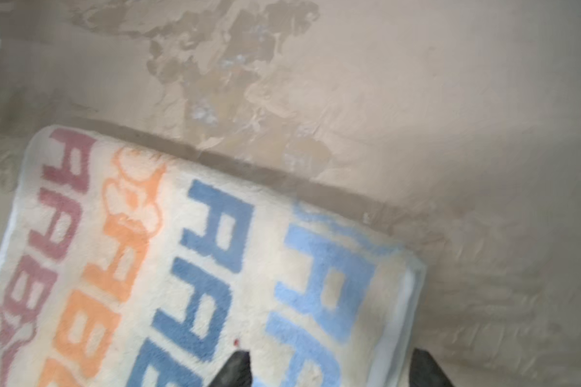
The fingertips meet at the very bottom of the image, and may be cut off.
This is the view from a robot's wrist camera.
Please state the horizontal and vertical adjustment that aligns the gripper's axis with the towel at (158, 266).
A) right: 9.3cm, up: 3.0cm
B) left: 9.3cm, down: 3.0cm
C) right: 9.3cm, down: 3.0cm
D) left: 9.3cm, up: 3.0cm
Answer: B
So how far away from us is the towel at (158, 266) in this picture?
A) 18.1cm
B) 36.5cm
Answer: A
